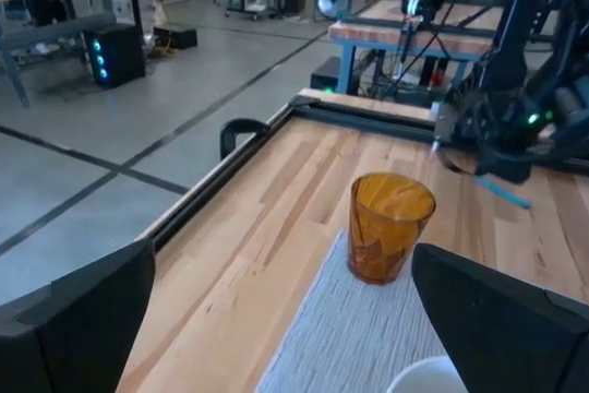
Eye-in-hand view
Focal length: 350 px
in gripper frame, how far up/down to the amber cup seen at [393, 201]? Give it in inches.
3.8 inches down

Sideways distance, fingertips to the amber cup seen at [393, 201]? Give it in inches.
6.2 inches to the right

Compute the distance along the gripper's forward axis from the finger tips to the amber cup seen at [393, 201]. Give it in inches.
12.6 inches

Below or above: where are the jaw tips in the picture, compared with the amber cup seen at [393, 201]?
below

